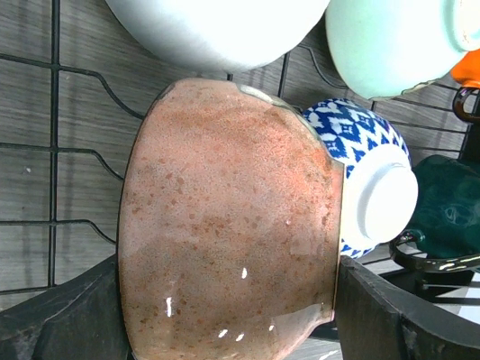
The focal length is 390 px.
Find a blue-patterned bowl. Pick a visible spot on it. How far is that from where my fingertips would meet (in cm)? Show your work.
Where the fingertips would meet: at (234, 262), depth ≈ 14.9 cm
Blue-patterned bowl: at (363, 142), depth ≈ 23.0 cm
Ahead = object depth - fingertip depth = 23.0 - 14.9 = 8.1 cm
Right of the fingertips ≈ 7.5 cm
Down from the fingertips ≈ -6.2 cm
Distance = √(ahead² + right² + down²) = √(8.1² + 7.5² + (-6.2)²) = 12.7 cm
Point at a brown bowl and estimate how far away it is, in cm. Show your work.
Location: (230, 196)
Opposite edges: (119, 225), (339, 239)
Span in the image = √((339 - 119)² + (239 - 225)²) = 220 px
Actual span ≈ 7.1 cm
Depth = focal length · actual span / span in the image = 390 · 7.1 / 220 = 12.6 cm
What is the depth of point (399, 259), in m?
0.316
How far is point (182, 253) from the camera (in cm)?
11.5
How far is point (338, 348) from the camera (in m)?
0.416
